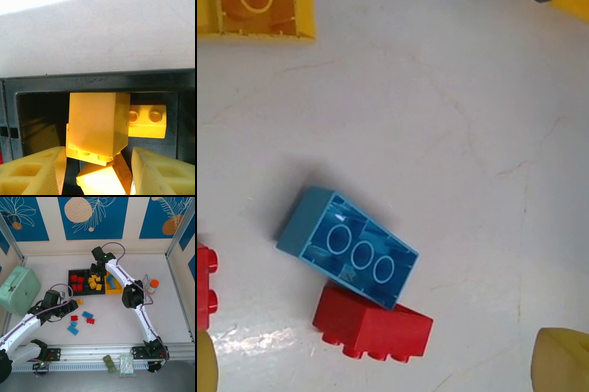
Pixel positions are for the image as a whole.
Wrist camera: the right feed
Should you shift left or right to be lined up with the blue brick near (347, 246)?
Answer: left
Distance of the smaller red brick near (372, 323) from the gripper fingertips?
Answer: 4.6 inches
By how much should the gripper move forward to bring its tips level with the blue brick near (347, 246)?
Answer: 4.0 inches
